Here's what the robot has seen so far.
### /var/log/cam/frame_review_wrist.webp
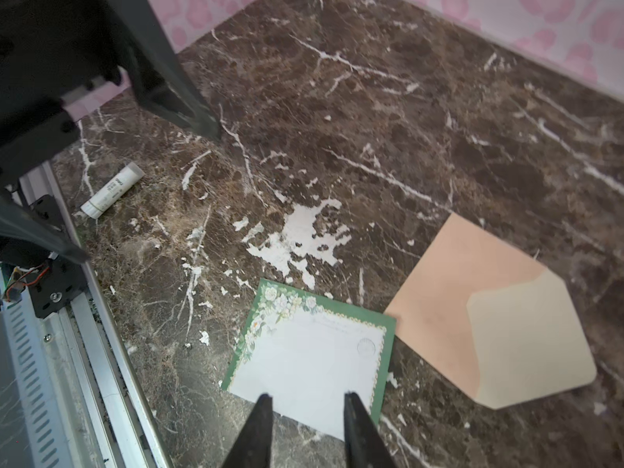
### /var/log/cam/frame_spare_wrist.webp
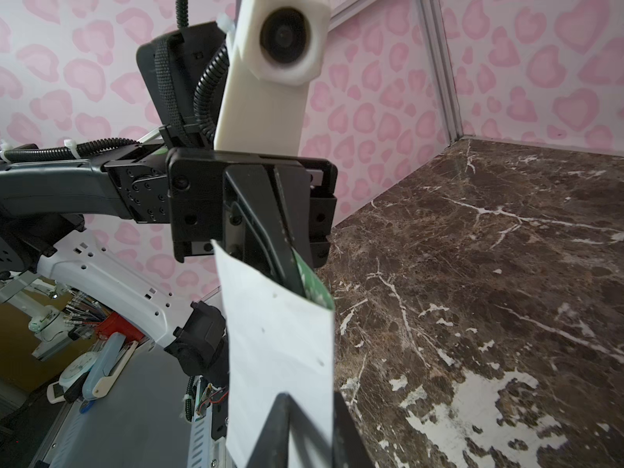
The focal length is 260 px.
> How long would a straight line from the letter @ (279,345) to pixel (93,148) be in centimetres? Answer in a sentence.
They're about 28.6 centimeters apart.
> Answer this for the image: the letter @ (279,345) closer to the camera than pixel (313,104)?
Yes.
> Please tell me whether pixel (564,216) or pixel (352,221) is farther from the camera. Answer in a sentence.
It's pixel (352,221).
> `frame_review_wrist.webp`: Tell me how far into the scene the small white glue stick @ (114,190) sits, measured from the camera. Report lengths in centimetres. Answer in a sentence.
It's roughly 40.1 centimeters from the lens.
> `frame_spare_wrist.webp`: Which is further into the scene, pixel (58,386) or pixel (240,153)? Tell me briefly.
Pixel (58,386).
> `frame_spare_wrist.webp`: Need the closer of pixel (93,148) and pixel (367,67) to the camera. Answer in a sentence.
Pixel (93,148) is closer to the camera.
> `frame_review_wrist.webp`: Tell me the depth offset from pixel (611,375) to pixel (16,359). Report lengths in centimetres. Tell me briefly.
About 8.0 centimeters.
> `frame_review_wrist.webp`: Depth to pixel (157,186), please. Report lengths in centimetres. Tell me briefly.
About 41.9 centimeters from the camera.
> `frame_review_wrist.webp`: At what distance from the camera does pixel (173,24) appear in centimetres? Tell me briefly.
Maybe 58.1 centimeters.
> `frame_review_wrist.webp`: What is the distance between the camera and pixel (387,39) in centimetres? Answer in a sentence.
It's about 47.7 centimeters away.
